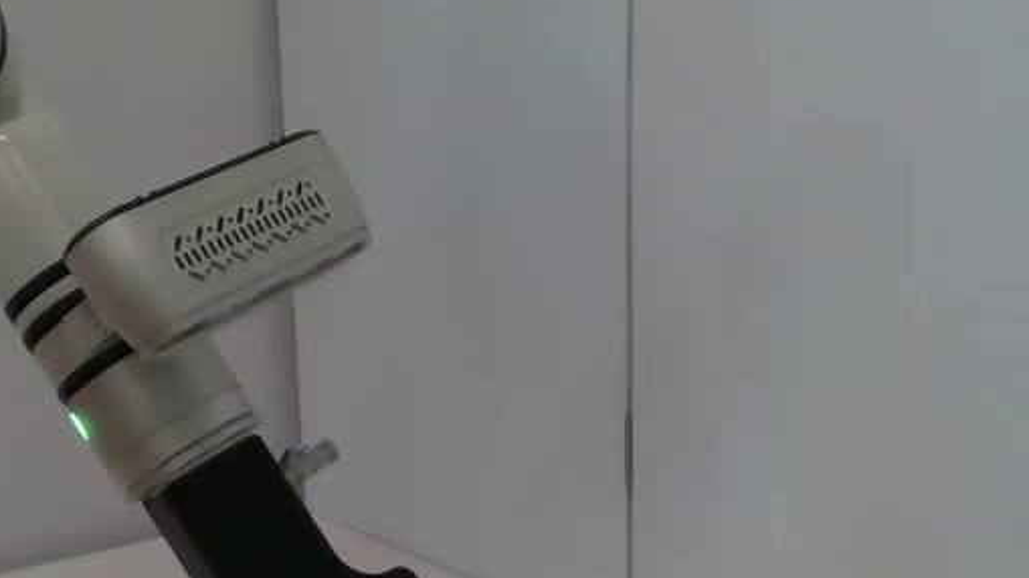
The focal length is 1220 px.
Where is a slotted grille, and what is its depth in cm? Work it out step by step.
Position in the image: (286, 213)
Endpoints: (238, 206), (259, 252)
Apparent size = sqrt((259 - 238)^2 + (252 - 206)^2) = 51 px
True size: about 1.7 cm
Depth = focal length * true size / apparent size = 1220 * 1.7 / 51 = 40.7 cm
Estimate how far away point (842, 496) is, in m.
0.636
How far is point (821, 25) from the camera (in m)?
0.605
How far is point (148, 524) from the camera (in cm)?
106.8
